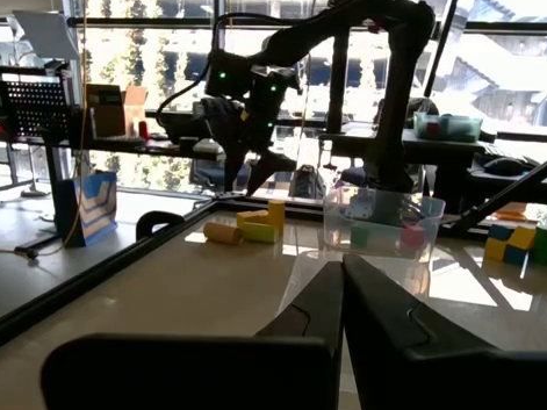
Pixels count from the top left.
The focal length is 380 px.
(1) Range to pixel (74,218)?
Solution: around 2.82 metres
(2) At what distance from the camera does pixel (23,179) appear?
Solution: around 3.82 metres
(3) What's the 3D distance pixel (23,179) to pixel (105,211)?
Solution: around 1.37 metres
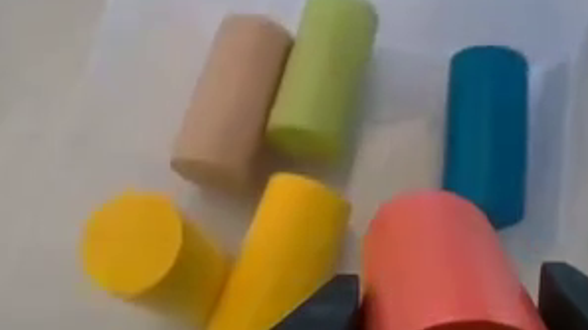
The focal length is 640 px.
(4) Range to pixel (325,226)?
Solution: around 0.21 metres
(5) At what distance from the camera does pixel (70,34) appear?
Solution: around 0.29 metres
(6) What's the 3D distance pixel (70,34) to pixel (169,277)?
Solution: around 0.16 metres
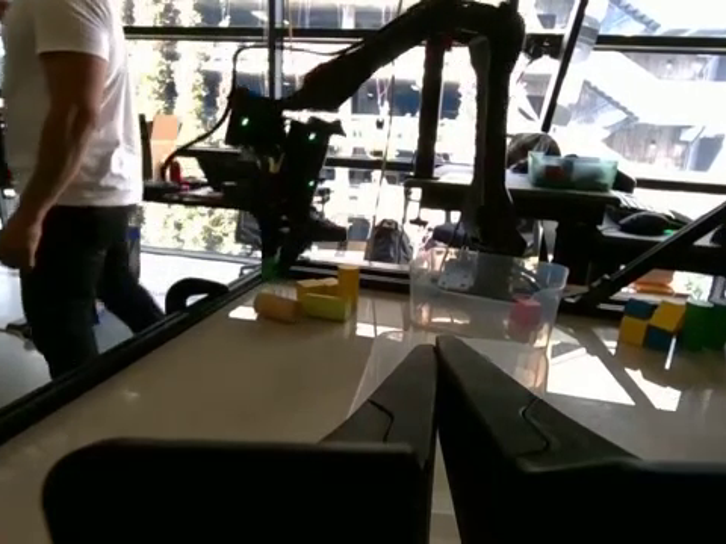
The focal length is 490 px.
(7) Range to pixel (676,180)?
Solution: around 3.01 metres
(8) At what distance from the camera does pixel (682,153) appear?
Solution: around 2.97 metres
(9) What's the 3D distance pixel (720,454) to pixel (676,180)?
Solution: around 3.17 metres
